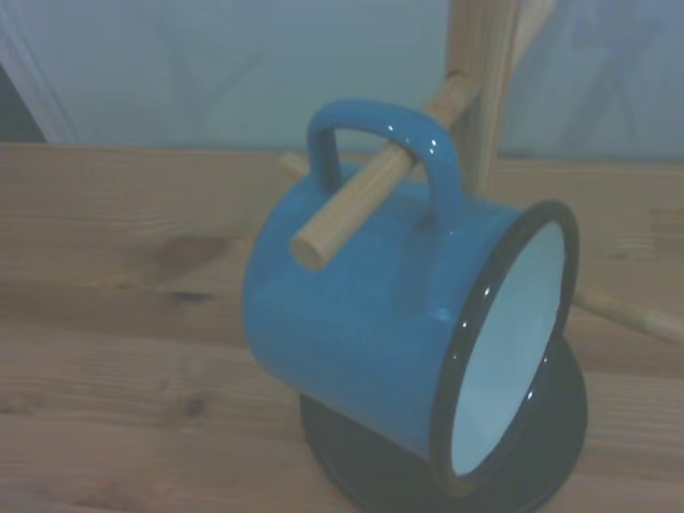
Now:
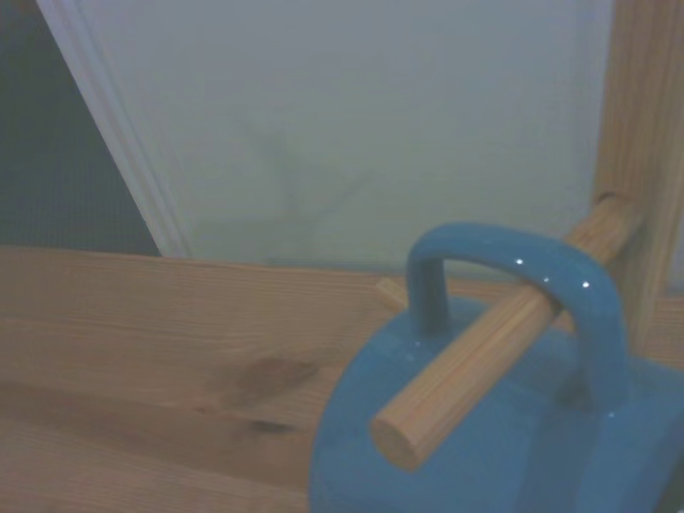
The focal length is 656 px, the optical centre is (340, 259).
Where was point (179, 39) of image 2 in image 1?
out of view
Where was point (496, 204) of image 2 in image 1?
[385, 80]
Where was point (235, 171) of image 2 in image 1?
[120, 50]
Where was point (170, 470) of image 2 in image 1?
[101, 340]
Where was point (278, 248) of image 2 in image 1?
[172, 130]
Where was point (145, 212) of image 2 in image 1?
[26, 96]
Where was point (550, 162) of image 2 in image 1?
[434, 38]
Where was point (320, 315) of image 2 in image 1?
[227, 194]
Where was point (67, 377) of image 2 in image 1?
out of view
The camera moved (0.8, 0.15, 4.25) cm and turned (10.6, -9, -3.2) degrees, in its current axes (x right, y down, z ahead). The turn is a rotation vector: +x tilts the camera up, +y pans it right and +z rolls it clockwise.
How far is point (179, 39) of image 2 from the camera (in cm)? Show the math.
In image 1: out of view, so can't triangulate
Depth by eye ≈ 74.7 cm
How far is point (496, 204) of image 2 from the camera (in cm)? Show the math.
In image 1: (385, 80)
Lens distortion: small
Corrected for the turn = (385, 80) rotated by (-10.6, 9, 3.2) degrees = (494, 209)
Shift in y = 209 − 204 = 5 px, too small to triangulate
Depth by eye ≈ 75.1 cm
